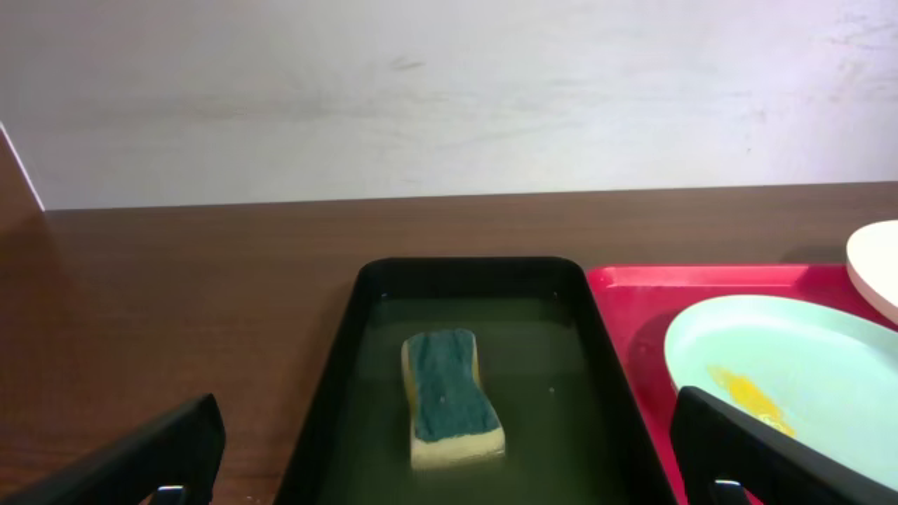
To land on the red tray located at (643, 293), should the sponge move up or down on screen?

Up

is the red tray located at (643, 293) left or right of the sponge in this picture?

Right

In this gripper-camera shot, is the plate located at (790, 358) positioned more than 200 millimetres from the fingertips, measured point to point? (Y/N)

Y

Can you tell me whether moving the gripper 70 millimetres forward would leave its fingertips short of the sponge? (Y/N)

Y

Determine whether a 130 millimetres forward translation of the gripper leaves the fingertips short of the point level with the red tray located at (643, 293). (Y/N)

Y

